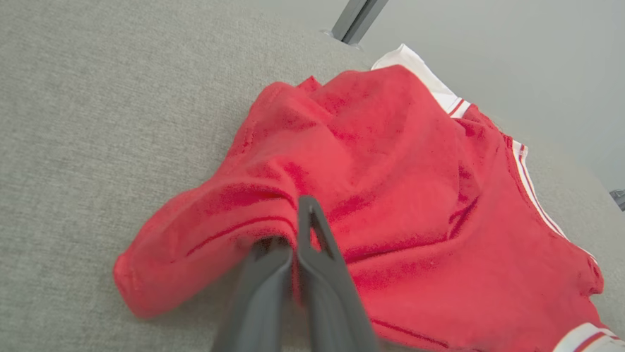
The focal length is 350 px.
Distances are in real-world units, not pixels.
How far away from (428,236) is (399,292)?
33 millimetres

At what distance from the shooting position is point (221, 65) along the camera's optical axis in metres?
0.253

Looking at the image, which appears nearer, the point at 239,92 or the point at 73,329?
the point at 73,329

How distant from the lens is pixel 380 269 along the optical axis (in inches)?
6.67

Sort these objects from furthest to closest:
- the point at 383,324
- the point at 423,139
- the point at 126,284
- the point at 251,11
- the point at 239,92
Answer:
the point at 251,11 > the point at 239,92 > the point at 423,139 > the point at 383,324 > the point at 126,284

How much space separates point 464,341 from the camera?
18.7 cm

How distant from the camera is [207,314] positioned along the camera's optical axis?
154 mm

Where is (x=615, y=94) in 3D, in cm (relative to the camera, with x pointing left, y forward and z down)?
(-69.3, 79.3, -18.7)

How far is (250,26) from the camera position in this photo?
0.309 metres

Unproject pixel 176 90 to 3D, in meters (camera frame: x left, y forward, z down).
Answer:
(0.086, 0.218, -0.054)

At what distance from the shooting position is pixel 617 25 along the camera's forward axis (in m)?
0.672

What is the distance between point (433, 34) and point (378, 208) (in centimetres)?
63.2

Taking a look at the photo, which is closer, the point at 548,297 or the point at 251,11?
the point at 548,297

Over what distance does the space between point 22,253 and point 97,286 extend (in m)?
0.032

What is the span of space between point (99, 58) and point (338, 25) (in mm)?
542

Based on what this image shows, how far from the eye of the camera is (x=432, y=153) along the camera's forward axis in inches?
7.79

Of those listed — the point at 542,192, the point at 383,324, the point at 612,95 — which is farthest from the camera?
the point at 612,95

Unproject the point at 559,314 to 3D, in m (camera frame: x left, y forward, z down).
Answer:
(-0.171, 0.237, 0.096)

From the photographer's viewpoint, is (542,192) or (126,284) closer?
(126,284)

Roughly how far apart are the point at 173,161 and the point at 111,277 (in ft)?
0.222

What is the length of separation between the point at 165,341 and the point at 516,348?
0.627 ft

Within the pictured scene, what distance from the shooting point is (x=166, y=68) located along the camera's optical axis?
0.226m

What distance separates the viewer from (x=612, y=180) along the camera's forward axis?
1.021 meters
